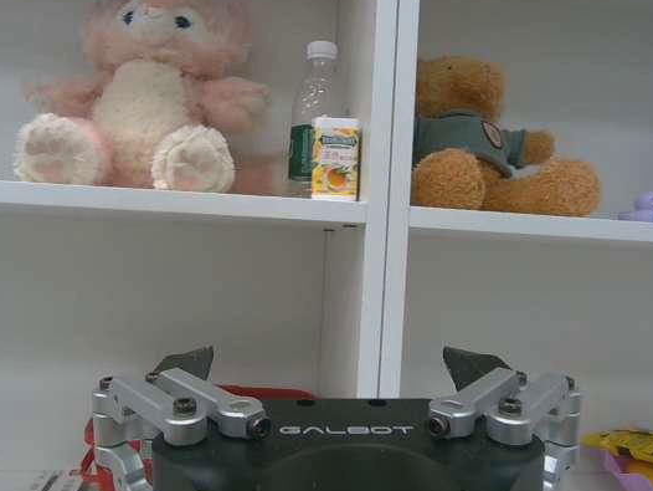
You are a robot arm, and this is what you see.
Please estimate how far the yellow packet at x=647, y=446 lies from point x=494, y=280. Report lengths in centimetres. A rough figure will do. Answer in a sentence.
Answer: The real-world distance between the yellow packet at x=647, y=446 and point x=494, y=280 is approximately 27cm.
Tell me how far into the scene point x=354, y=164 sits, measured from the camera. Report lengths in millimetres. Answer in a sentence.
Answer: The z-distance from the camera to point x=354, y=164 is 449mm.
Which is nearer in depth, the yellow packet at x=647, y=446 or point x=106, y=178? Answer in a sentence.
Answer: The yellow packet at x=647, y=446 and point x=106, y=178 differ in depth, and the closer of them is point x=106, y=178.
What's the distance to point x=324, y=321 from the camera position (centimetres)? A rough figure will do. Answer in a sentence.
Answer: Looking through the camera, point x=324, y=321 is about 63cm away.
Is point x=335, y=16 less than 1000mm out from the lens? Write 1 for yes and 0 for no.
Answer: 1
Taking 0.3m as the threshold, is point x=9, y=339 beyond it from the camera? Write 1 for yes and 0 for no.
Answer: 1
